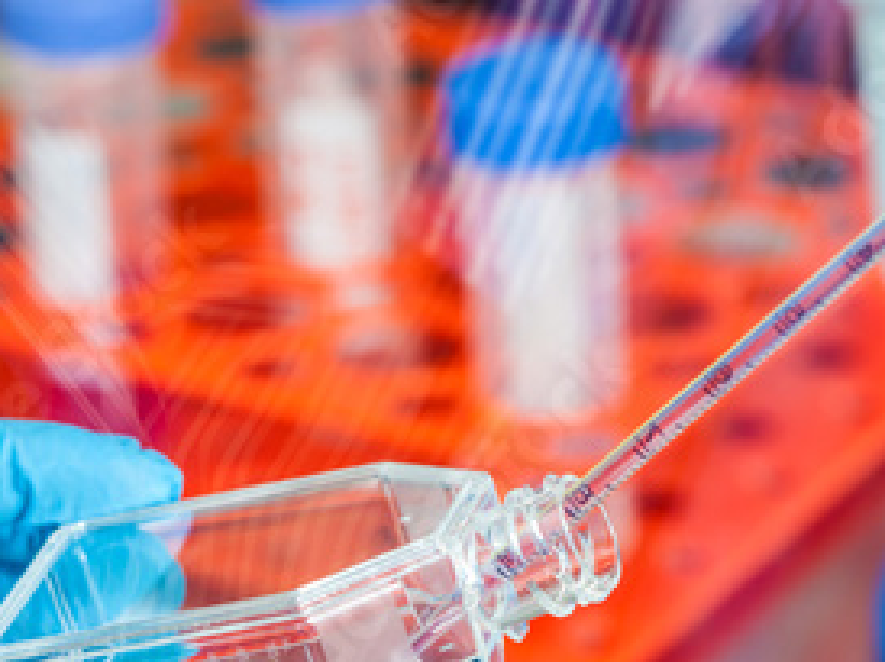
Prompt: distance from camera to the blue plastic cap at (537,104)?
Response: Approximately 25.8 inches.

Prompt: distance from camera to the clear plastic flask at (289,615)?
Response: Approximately 20.8 inches.

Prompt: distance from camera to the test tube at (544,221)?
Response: Approximately 26.6 inches.

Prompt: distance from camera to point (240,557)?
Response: Approximately 22.1 inches.

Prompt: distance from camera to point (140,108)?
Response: Approximately 30.0 inches.

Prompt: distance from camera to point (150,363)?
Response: Approximately 27.2 inches.

